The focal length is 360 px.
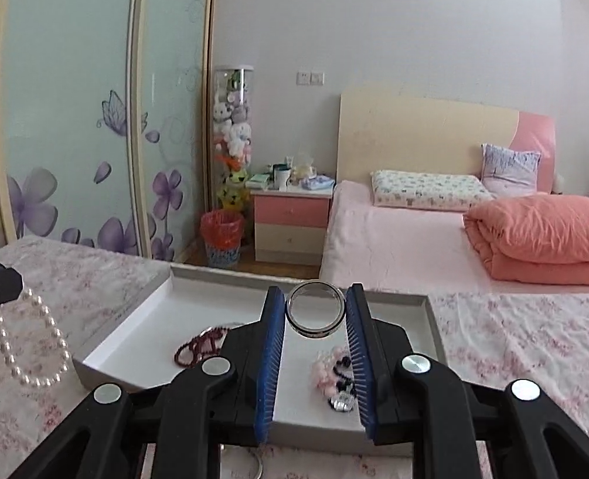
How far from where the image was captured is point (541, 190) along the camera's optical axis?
1.956m

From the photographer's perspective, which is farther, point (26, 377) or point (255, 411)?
point (26, 377)

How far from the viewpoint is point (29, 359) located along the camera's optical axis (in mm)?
296

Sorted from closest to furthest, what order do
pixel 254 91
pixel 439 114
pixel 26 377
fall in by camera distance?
pixel 26 377 → pixel 439 114 → pixel 254 91

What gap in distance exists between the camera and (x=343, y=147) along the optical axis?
7.074ft

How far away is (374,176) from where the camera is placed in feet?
6.582

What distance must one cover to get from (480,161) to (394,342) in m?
2.315

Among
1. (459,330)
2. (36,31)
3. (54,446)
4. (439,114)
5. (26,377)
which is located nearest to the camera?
(54,446)

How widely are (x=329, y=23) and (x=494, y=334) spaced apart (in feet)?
7.099

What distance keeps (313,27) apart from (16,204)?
6.329ft

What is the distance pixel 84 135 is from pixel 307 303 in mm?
1410

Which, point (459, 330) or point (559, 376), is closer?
point (559, 376)

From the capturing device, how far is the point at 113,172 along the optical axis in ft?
4.688

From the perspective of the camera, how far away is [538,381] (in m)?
0.285

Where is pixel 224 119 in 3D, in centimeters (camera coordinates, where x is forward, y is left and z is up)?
(208.5, 43.4, 71.7)

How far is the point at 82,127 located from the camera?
1184 mm

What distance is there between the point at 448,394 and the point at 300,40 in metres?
2.347

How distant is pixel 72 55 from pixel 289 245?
1534mm

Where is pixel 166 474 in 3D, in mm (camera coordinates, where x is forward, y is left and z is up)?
(50, 23, -41)

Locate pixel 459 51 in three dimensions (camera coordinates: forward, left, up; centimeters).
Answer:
(189.0, -103.7, 117.5)

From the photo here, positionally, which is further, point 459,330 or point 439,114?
point 439,114

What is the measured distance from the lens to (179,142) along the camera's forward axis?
1.973m

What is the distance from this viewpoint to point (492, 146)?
1.925 metres
